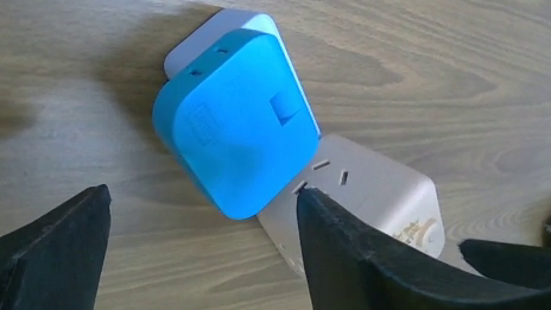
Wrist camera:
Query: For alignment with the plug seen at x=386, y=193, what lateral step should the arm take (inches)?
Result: right: 2.8 in
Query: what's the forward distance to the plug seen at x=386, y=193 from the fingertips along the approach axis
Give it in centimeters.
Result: 2.0 cm
